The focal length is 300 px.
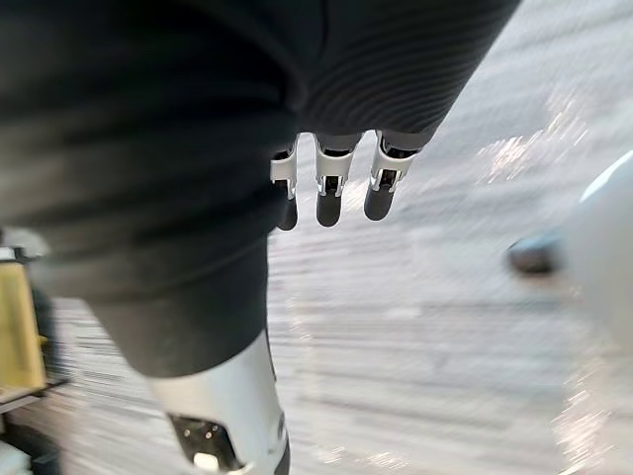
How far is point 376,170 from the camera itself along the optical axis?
0.478 ft

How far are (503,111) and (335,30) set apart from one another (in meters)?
0.604

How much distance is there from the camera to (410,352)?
25.65 inches

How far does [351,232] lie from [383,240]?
0.254 feet

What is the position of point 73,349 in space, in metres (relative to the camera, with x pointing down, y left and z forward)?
(0.419, 0.986, 1.246)

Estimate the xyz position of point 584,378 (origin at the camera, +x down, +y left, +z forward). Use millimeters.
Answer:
(217, -464, 495)

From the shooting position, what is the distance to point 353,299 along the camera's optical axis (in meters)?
0.709

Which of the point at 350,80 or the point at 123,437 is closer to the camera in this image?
the point at 350,80

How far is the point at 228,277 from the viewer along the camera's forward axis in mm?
65

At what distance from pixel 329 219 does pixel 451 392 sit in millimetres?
594

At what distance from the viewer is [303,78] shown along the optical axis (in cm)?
6.1

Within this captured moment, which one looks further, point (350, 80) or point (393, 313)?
point (393, 313)

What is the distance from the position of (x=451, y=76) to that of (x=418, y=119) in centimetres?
1.6

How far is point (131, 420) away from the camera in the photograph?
1.070 metres

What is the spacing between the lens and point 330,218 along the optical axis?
0.636 ft

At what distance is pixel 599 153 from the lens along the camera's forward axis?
1.503 feet

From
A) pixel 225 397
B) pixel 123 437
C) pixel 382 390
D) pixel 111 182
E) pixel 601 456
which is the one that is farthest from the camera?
pixel 123 437

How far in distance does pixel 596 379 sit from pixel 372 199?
59.6cm

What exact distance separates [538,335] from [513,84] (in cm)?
43.7

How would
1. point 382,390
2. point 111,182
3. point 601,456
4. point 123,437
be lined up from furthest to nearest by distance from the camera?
point 123,437 > point 382,390 > point 601,456 > point 111,182

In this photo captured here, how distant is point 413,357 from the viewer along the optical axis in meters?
0.648

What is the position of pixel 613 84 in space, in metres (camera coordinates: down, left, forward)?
(-0.252, -0.465, 0.440)

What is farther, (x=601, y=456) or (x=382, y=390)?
(x=382, y=390)
